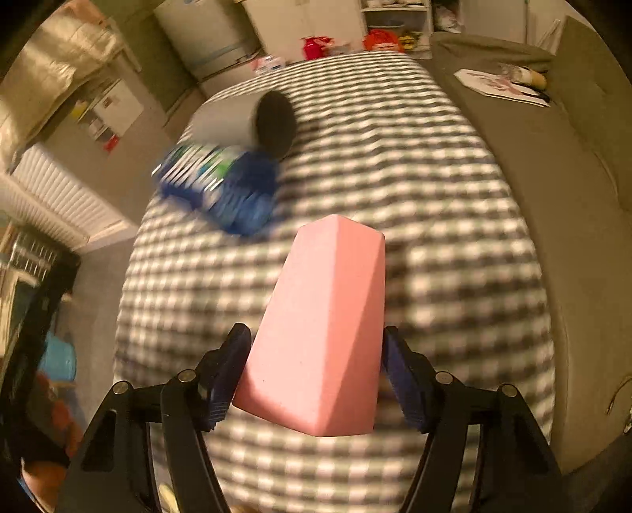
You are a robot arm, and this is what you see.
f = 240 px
- the camera and pixel (471, 163) less than 9 centimetres apart? (yes/no)
= No.
- How far away does pixel (303, 332) sit from the point where this was shot in centimetres?
= 9.0
- Can you estimate how far pixel (191, 134) is from the pink faceted cup at pixel (324, 327) in centimetres?
= 23.7
- Which is the closer of the two, pixel (454, 177) or pixel (277, 63)?
= pixel (454, 177)
- Estimate the distance that separates pixel (471, 163) and pixel (140, 184). Answer in centimetres.
= 136.8
- how far away is the pink faceted cup at pixel (324, 327) from the camera in this shot
Answer in centimetres.
= 8.8
- Quick check: how far is pixel (268, 69) from pixel (454, 177) in centimetres?
= 170.2
